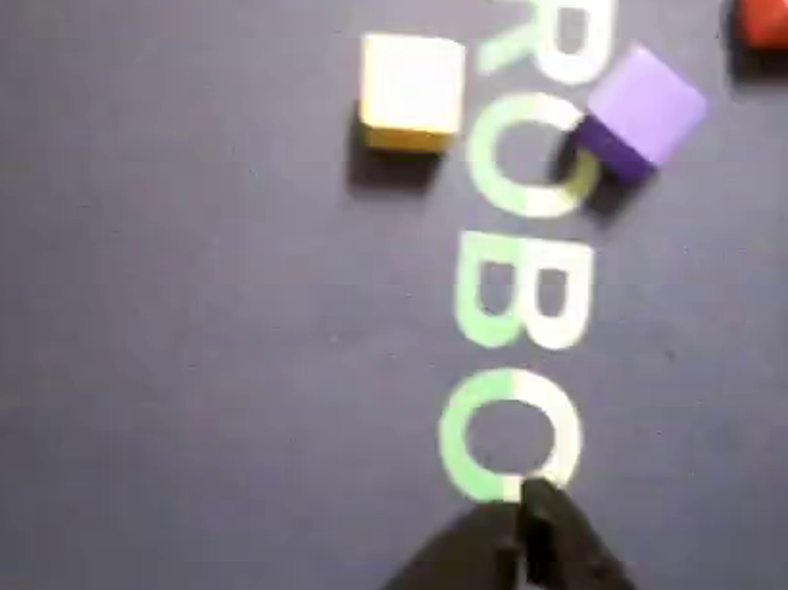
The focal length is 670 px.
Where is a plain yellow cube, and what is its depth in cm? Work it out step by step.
Position in the image: (410, 106)
Edges: (409, 151), (414, 38)
Apparent size = sqrt((414 - 409)^2 + (151 - 38)^2) = 113 px
True size ≈ 3.5 cm
Depth = focal length * true size / apparent size = 670 * 3.5 / 113 = 20.8 cm
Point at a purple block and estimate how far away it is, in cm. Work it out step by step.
Position in the image: (646, 108)
Edges: (599, 84), (676, 148)
Apparent size = sqrt((676 - 599)^2 + (148 - 84)^2) = 100 px
True size ≈ 3.1 cm
Depth = focal length * true size / apparent size = 670 * 3.1 / 100 = 20.8 cm
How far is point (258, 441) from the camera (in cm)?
21.3
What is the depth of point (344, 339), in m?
0.216
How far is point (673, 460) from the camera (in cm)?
22.7
